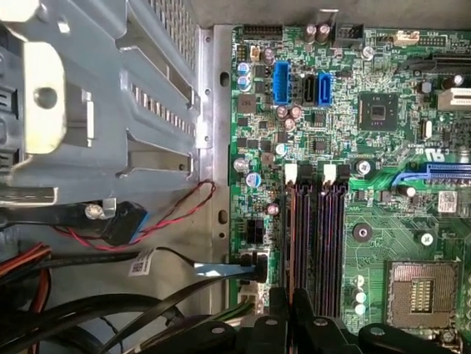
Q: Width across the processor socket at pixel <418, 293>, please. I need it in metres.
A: 0.042 metres
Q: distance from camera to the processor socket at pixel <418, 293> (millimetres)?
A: 201 millimetres
